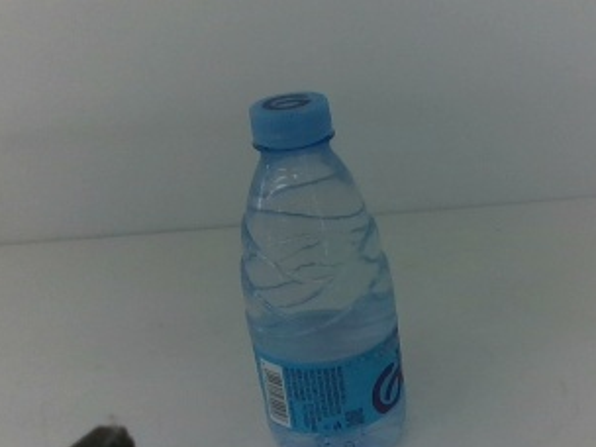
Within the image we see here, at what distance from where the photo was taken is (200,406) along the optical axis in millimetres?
452

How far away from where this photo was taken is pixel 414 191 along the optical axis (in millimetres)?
645

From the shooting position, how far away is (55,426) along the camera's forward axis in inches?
17.84

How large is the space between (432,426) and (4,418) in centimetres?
22.3

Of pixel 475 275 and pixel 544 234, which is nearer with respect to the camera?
pixel 475 275

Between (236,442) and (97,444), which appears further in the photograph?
(236,442)

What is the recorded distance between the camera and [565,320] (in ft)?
1.573

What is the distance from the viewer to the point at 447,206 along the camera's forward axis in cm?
64.7

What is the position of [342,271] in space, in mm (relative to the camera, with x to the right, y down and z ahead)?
(18, 19, 355)

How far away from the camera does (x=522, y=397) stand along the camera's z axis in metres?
0.419

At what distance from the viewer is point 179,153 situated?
0.650 m

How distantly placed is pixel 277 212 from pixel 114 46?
315 mm

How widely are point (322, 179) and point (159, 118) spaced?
31.1 cm

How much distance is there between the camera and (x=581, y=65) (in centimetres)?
59.2

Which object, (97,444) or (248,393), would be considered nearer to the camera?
(97,444)

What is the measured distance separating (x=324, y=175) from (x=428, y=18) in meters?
0.274

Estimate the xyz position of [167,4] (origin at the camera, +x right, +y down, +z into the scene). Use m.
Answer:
(-0.086, -0.145, 0.604)

